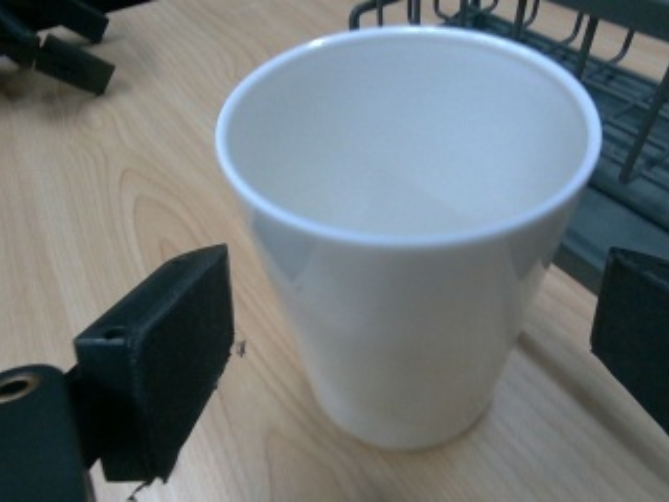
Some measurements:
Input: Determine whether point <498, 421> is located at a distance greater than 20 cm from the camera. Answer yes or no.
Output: No
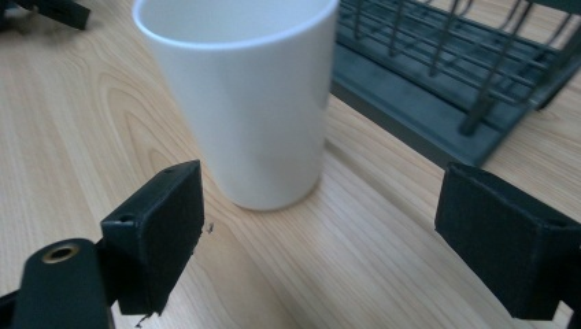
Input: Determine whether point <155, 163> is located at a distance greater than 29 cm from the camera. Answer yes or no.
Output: No
